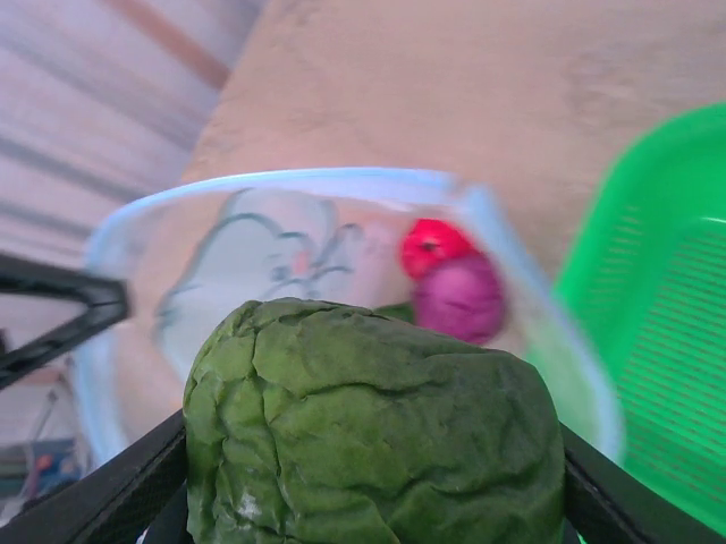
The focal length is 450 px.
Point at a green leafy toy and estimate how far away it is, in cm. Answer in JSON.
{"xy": [374, 419], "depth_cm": 6.5}
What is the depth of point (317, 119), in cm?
53.4
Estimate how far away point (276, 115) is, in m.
0.572
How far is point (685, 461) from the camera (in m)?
0.295
